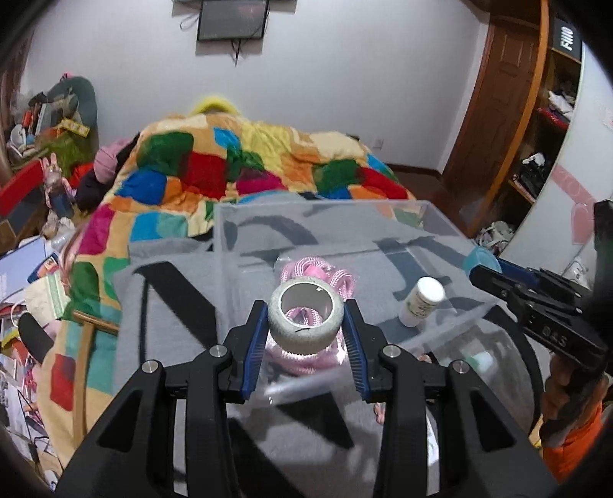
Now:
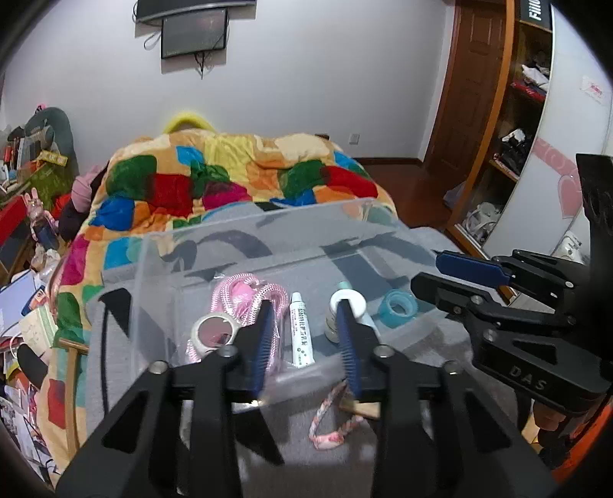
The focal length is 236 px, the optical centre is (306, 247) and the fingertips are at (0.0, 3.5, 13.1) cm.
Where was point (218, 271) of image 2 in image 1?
[280, 253]
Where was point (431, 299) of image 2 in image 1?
[485, 286]
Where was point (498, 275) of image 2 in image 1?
[530, 279]
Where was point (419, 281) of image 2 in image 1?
[478, 271]
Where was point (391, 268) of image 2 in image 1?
[435, 268]
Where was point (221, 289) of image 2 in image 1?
[294, 270]
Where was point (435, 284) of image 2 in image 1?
[490, 273]
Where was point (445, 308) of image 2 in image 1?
[495, 293]
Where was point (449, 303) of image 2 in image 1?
[498, 287]
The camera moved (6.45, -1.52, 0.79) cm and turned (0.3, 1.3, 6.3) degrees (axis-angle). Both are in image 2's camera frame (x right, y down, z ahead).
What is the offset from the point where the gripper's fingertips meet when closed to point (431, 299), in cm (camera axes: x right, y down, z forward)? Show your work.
In image 1: (485, 286)
Lens distortion: too large to triangulate
Depth by eye ≈ 13.0 cm
Right of the camera ≈ 7.8 cm
Down from the camera ≈ 3.2 cm
From the fingertips = (right, down, depth) - fingertips = (7.8, 3.2, 13.0) - (0.0, 3.5, 13.1) = (7.8, -0.3, -0.1) cm
Between the fingers? no
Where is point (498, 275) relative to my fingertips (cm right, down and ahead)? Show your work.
In image 1: (530, 279)
Lens distortion: too large to triangulate
Depth by eye ≈ 11.8 cm
Right of the camera ≈ 12.8 cm
Down from the camera ≈ 1.9 cm
From the fingertips = (right, down, depth) - fingertips = (12.8, 1.9, 11.8) - (0.0, 3.5, 13.1) = (12.8, -1.6, -1.3) cm
Between the fingers? no
